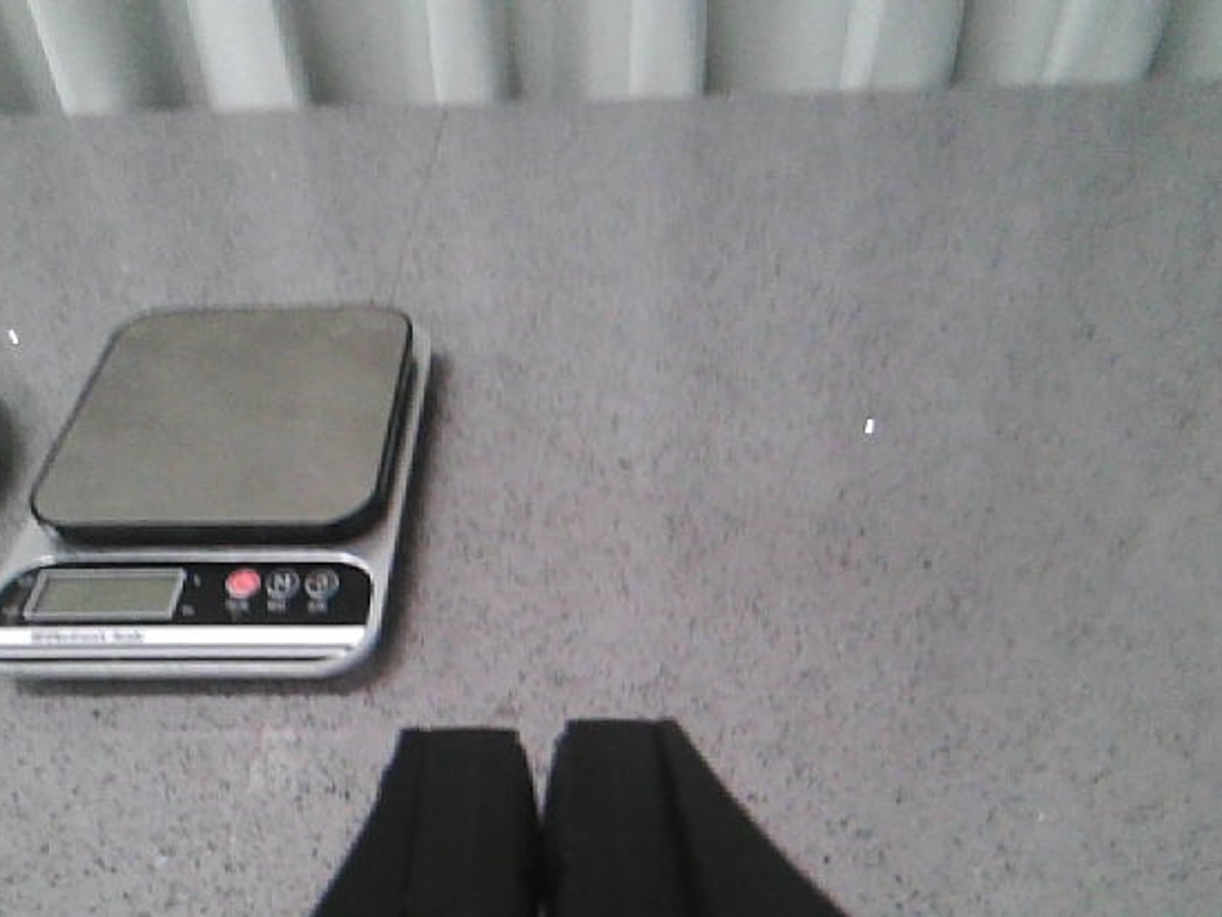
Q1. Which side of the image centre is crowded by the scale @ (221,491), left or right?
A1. left

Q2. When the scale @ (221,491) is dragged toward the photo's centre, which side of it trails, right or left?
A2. left

